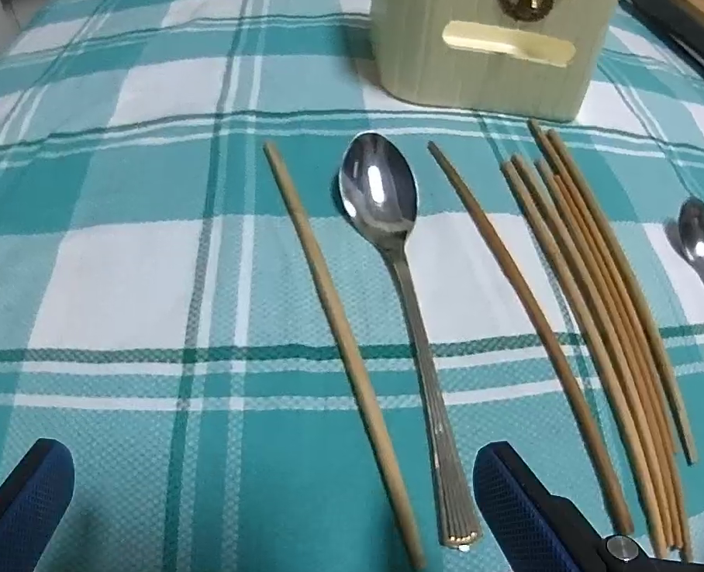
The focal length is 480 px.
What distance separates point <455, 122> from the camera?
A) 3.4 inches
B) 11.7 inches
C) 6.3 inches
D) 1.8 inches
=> B
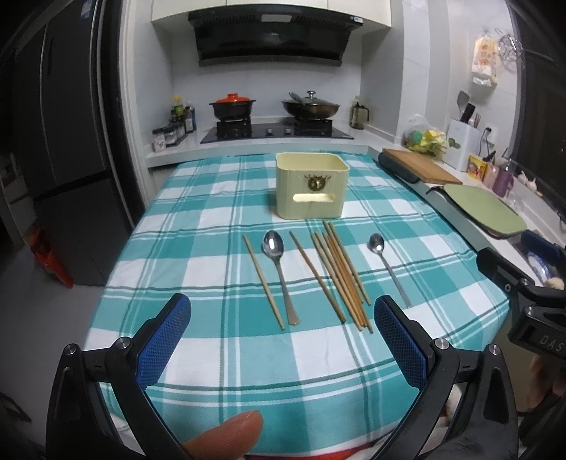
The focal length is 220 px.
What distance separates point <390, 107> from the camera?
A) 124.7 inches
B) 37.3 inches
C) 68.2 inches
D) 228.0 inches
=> B
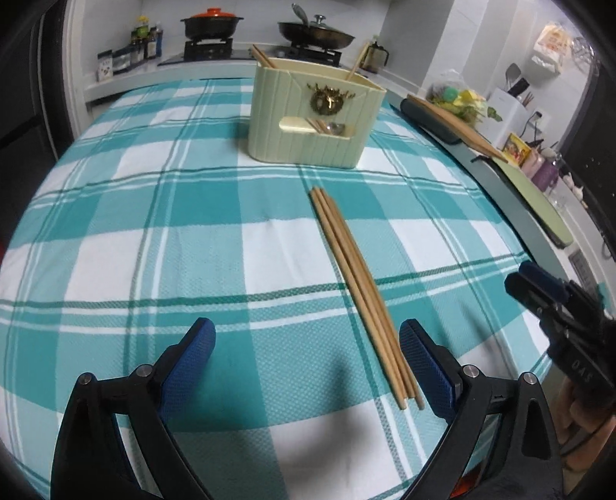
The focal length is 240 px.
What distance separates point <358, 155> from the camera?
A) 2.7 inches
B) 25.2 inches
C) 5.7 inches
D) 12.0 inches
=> D
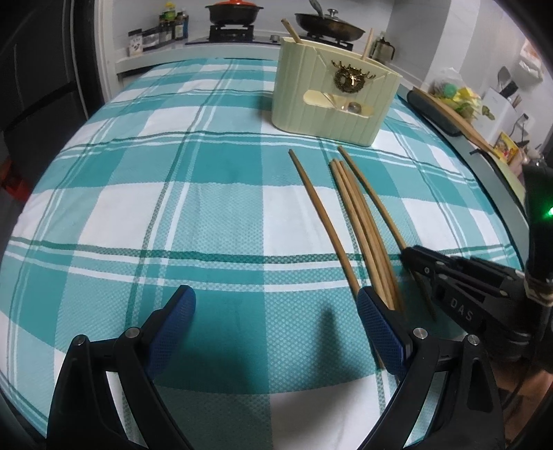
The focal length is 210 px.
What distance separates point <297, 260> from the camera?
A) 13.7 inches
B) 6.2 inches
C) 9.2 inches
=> B
